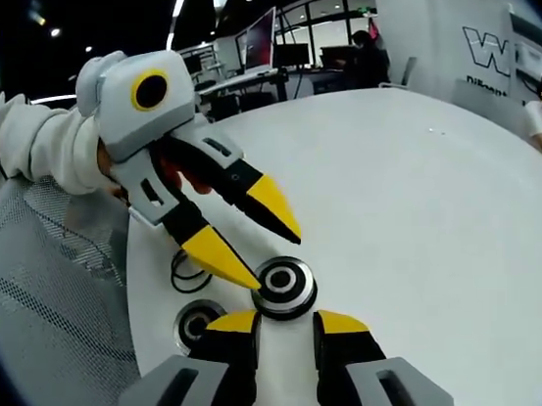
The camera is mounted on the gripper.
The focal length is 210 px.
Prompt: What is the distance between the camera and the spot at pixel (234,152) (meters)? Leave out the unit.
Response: 0.148

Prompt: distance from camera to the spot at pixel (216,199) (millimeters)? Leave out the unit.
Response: 242

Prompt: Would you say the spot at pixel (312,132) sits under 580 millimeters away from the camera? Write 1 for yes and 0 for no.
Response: 1

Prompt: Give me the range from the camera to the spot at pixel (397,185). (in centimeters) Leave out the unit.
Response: 20.5

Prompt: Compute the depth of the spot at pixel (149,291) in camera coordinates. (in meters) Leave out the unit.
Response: 0.153

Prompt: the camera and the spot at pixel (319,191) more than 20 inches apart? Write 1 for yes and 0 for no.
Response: 0

